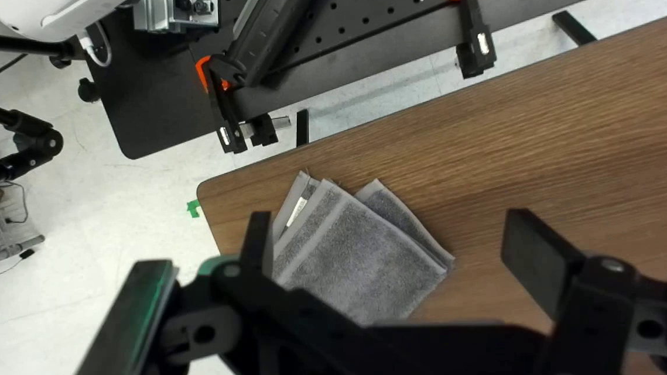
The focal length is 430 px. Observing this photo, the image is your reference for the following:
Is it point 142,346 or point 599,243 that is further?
point 599,243

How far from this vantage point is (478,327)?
0.096m

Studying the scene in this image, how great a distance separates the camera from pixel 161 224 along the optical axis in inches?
56.93

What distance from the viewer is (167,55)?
0.501 metres

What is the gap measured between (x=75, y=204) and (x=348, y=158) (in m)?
1.383

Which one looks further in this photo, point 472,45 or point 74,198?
point 74,198

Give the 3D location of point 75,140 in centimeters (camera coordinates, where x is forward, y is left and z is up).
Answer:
(144.7, 88.8, 16.1)

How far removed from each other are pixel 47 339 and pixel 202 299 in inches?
78.07

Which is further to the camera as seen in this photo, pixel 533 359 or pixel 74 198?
pixel 74 198

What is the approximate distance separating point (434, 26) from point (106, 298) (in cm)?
157.2

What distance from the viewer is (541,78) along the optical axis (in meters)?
0.429

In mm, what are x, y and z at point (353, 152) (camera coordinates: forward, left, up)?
(484, -22, 39)

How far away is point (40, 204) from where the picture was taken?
1530mm

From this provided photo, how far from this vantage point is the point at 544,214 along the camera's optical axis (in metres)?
0.460

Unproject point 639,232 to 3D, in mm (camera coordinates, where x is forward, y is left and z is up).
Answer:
(445, -309, -45)

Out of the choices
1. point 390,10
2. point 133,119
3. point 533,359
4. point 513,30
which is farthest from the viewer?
point 513,30

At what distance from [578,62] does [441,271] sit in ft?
0.791

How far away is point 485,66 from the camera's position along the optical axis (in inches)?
16.22

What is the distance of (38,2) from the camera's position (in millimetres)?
349

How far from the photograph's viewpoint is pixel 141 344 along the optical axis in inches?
3.37

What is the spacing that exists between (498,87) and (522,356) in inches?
15.65

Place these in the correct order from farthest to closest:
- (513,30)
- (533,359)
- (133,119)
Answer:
(513,30) > (133,119) > (533,359)

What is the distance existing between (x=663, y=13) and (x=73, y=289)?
1996 mm
